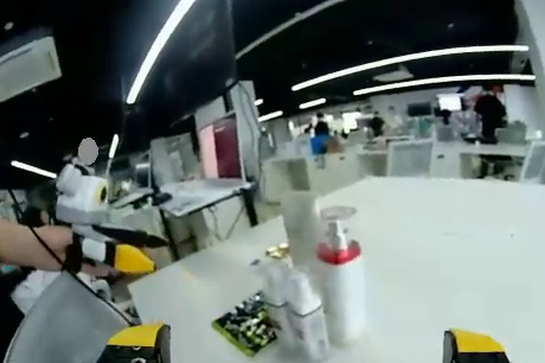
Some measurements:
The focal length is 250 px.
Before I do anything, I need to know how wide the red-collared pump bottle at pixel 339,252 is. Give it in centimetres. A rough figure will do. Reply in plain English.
It's about 5cm across.
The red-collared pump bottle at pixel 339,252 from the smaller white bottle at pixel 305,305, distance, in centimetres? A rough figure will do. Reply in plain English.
I'd say 6cm.
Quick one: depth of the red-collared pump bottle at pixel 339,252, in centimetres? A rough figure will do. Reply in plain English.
I'd say 24cm.
